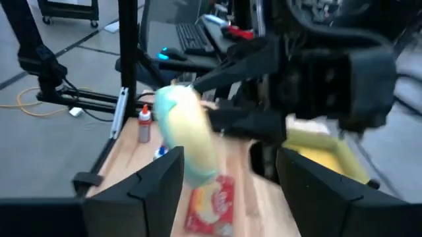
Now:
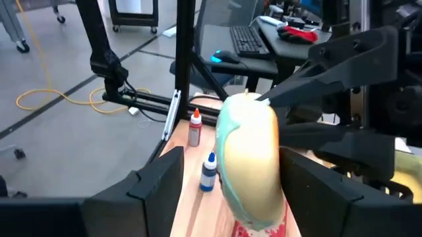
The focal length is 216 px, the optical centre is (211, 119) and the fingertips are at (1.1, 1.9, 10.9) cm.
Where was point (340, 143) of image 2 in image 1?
[246, 119]
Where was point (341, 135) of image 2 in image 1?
[247, 113]
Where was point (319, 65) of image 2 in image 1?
[233, 61]
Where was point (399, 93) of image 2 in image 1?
[284, 81]
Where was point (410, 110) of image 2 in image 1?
[290, 94]
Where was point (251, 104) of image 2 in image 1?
[179, 89]
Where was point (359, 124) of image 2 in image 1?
[262, 106]
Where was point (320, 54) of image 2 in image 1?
[233, 53]
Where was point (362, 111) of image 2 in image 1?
[264, 96]
